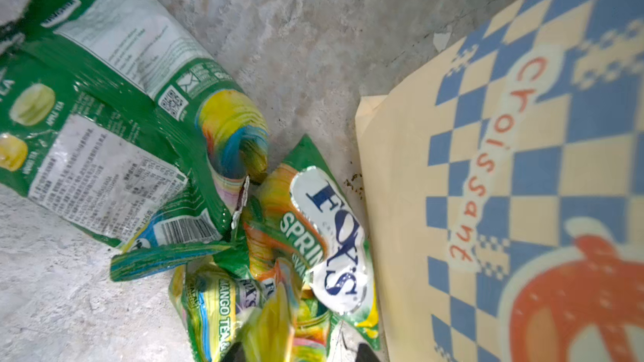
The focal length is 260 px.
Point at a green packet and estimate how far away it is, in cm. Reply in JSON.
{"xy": [93, 110], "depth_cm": 12.1}
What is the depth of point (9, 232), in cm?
14.5
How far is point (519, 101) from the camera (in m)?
0.075
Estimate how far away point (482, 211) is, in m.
0.084
